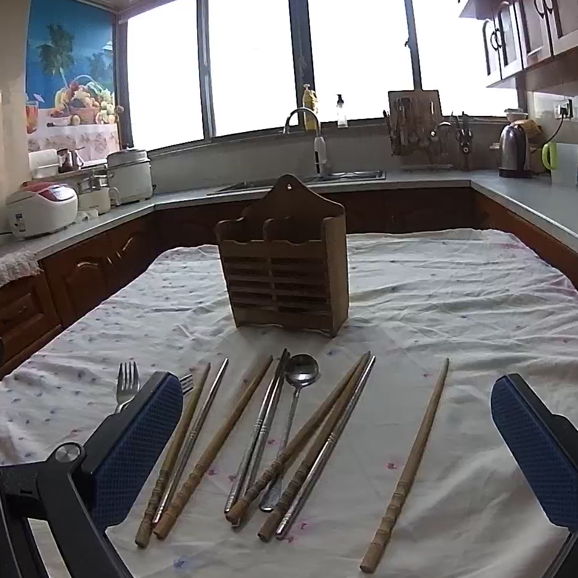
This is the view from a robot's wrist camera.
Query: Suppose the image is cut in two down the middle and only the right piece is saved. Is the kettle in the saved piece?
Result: yes
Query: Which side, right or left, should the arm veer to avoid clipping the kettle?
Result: left
